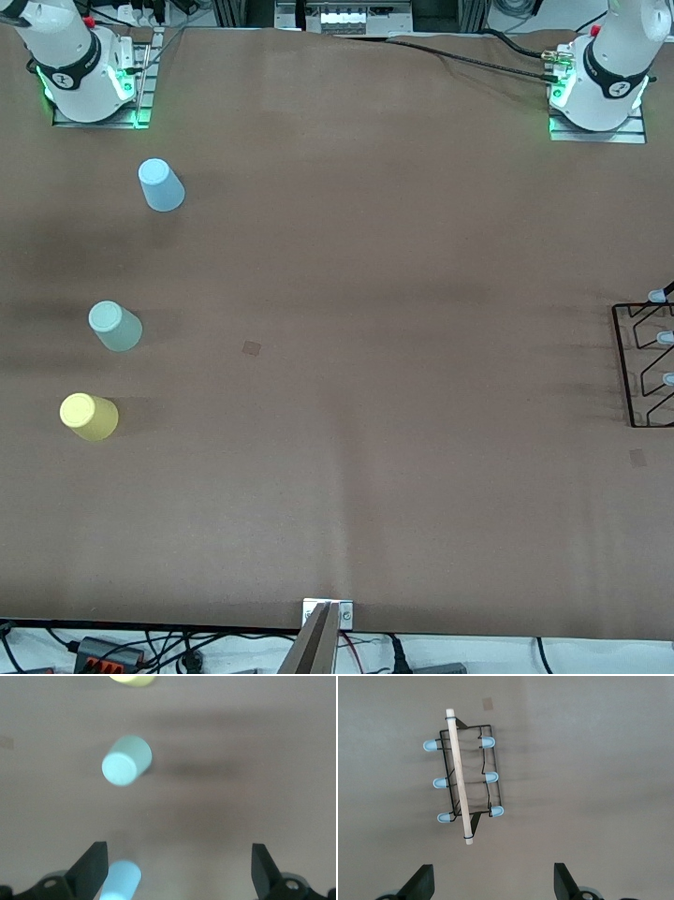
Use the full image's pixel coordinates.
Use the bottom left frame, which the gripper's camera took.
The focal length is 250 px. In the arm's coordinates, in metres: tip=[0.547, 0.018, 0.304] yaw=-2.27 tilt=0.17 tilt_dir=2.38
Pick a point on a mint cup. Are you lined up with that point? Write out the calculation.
Mint cup: at (126, 760)
Spot straight below the gripper: (192, 745)
Error right in the picture: about -0.102 m
Error up in the picture: about -0.003 m
Picture right, in the arm's axes = (cos(yaw), sin(yaw)) = (cos(-2.27), sin(-2.27)) = (-0.644, -0.765)
Picture up, in the arm's axes = (-sin(yaw), cos(yaw)) = (0.765, -0.644)
Move = error right * picture right + error up * picture up = -0.102 * (-0.644, -0.765) + (-0.003) * (0.765, -0.644) = (0.063, 0.080) m
New position = tip + move = (0.547, 0.018) + (0.063, 0.080) = (0.610, 0.098) m
Distance to move = sqrt(0.063^2 + 0.080^2) = 0.102 m
Lined up (within 0.02 m)? 0.102 >= 0.02, so no
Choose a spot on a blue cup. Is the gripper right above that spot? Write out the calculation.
Blue cup: at (120, 885)
Spot straight below the gripper: (192, 745)
Error right in the picture: about -0.151 m
Error up in the picture: about -0.281 m
Picture right, in the arm's axes = (cos(yaw), sin(yaw)) = (cos(-2.27), sin(-2.27)) = (-0.644, -0.765)
Picture up, in the arm's axes = (-sin(yaw), cos(yaw)) = (0.765, -0.644)
Move = error right * picture right + error up * picture up = -0.151 * (-0.644, -0.765) + (-0.281) * (0.765, -0.644) = (-0.118, 0.296) m
New position = tip + move = (0.547, 0.018) + (-0.118, 0.296) = (0.429, 0.314) m
Distance to move = sqrt((-0.118)^2 + 0.296^2) = 0.319 m
Lined up (within 0.02 m)? 0.319 >= 0.02, so no
